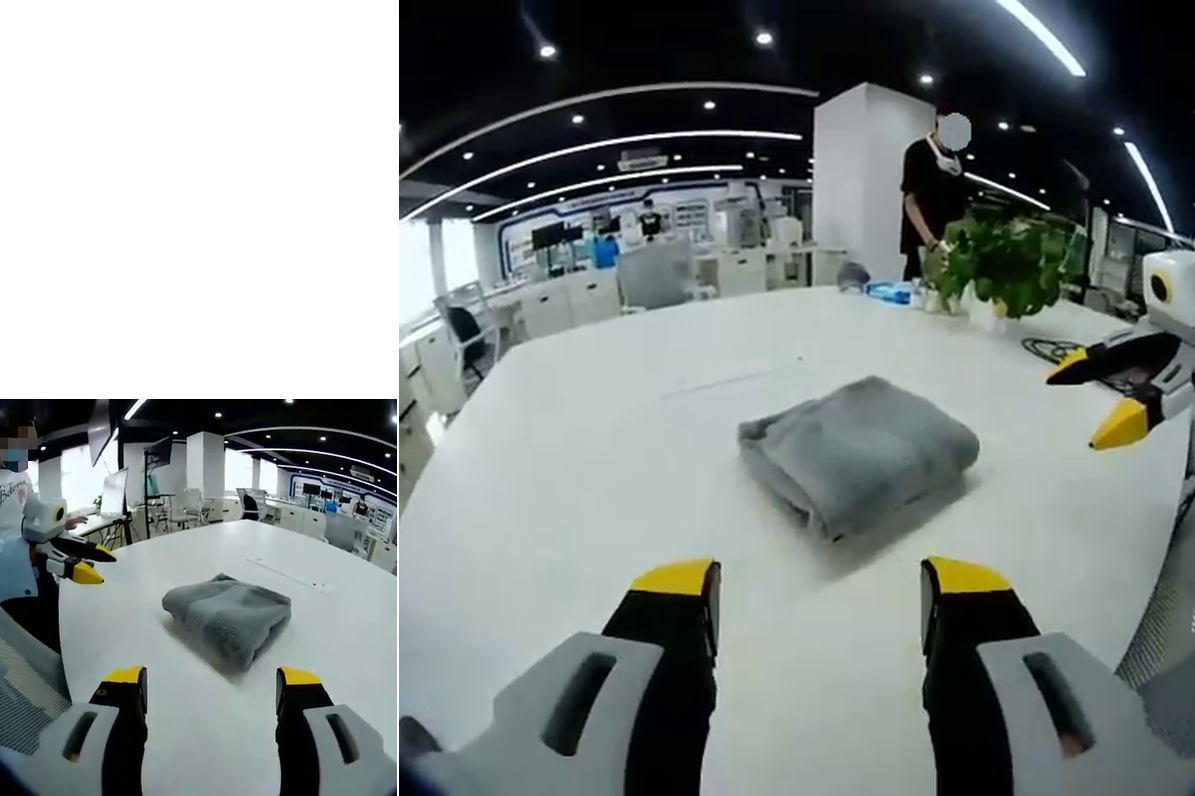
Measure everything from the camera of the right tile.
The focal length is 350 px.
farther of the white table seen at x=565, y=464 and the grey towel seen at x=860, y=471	The white table.
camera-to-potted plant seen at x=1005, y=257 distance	67 centimetres.
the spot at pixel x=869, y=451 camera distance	29 centimetres.
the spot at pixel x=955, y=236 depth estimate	79 centimetres.
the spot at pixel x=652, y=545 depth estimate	26 centimetres.
